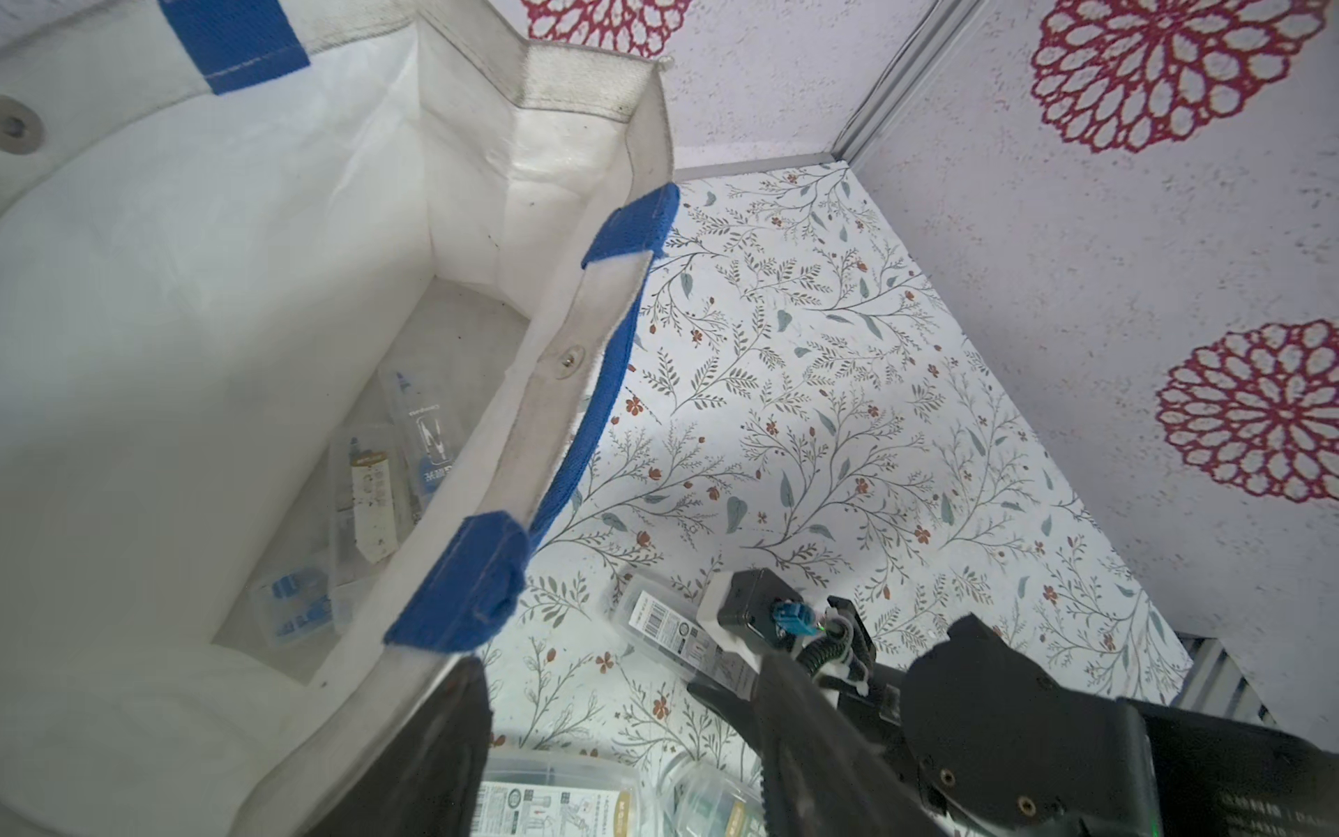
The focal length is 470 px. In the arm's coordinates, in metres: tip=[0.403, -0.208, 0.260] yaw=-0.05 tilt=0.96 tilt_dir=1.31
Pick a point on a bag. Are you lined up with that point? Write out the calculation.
Bag: pixel (230, 239)
Going straight down, the gripper lands at: (528, 667)
Error right in the picture ≈ -0.161 m
Error up in the picture ≈ 0.164 m
Picture right, in the arm's axes = (cos(yaw), sin(yaw)) = (cos(-0.05), sin(-0.05)) = (0.999, -0.050)
Picture up, in the arm's axes = (-sin(yaw), cos(yaw)) = (0.050, 0.999)
Move = error right · picture right + error up · picture up = -0.161 · (0.999, -0.050) + 0.164 · (0.050, 0.999) = (-0.153, 0.172) m
New position = tip + move = (0.403, -0.208) + (-0.153, 0.172) = (0.250, -0.036) m
Length of the move = √((-0.153)² + 0.172²) = 0.230 m
Lined up (within 0.02 m)? 0.230 ≥ 0.02, so no
